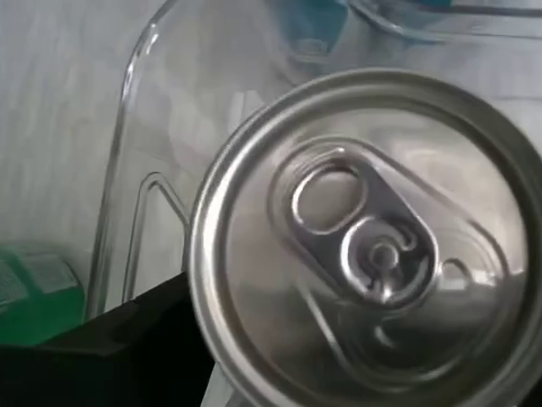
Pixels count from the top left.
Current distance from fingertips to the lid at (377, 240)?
About 1.7 inches.

